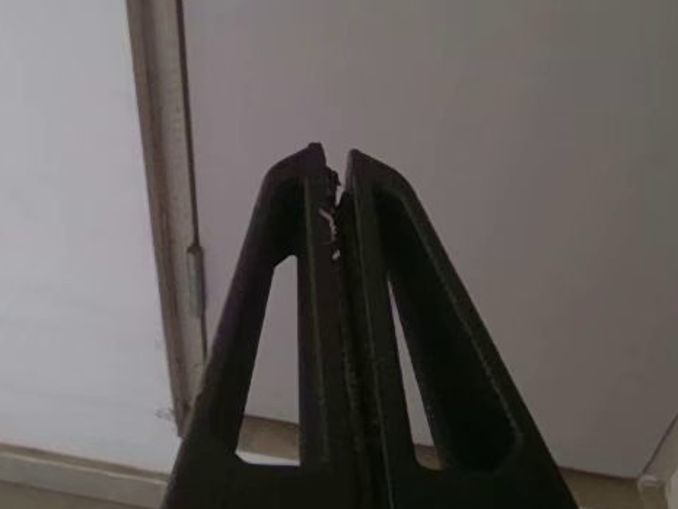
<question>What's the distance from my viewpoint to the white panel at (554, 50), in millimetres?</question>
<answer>Roughly 708 mm from the viewpoint.</answer>
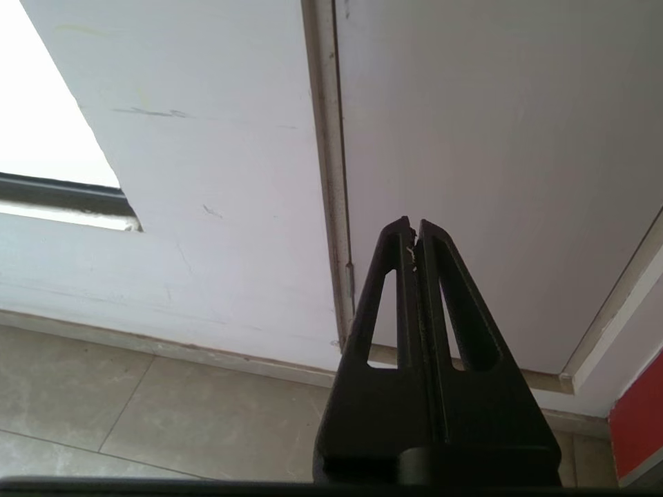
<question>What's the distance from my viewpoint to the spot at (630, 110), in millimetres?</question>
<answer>Roughly 561 mm from the viewpoint.</answer>
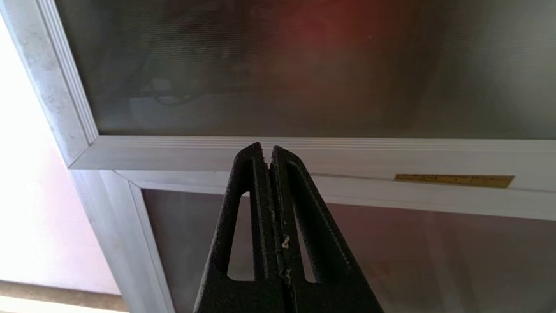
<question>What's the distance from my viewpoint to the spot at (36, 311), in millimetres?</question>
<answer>Roughly 1039 mm from the viewpoint.</answer>
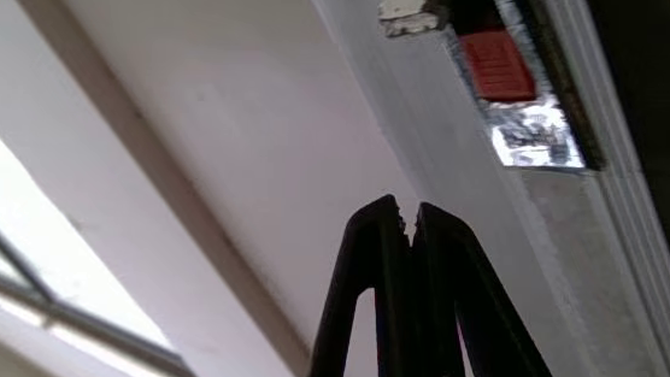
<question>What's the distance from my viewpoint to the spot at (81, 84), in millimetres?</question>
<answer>Roughly 824 mm from the viewpoint.</answer>
